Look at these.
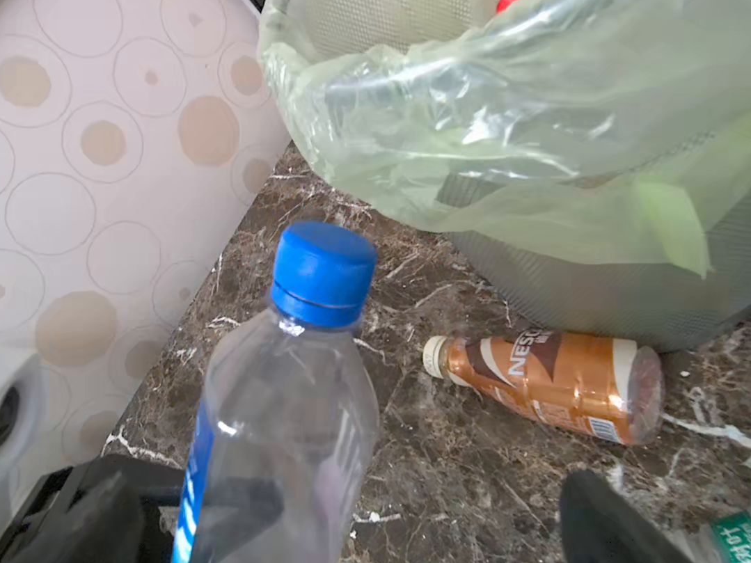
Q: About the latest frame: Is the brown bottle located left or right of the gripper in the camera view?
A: right
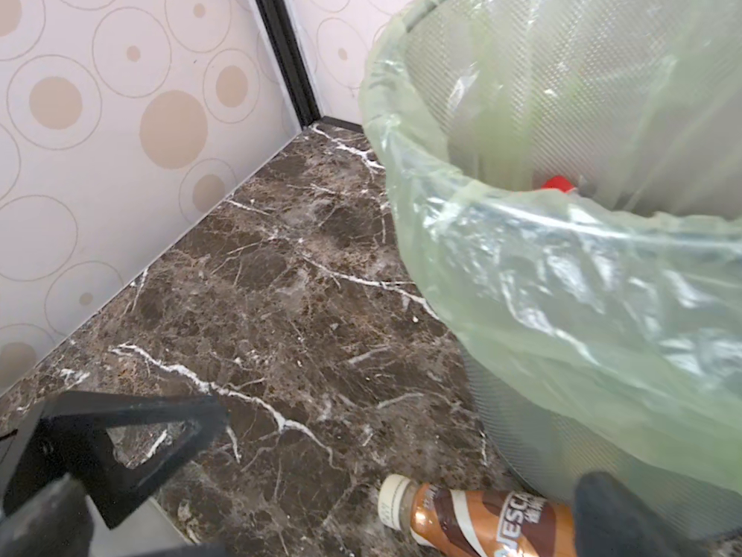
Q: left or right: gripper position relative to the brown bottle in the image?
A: left
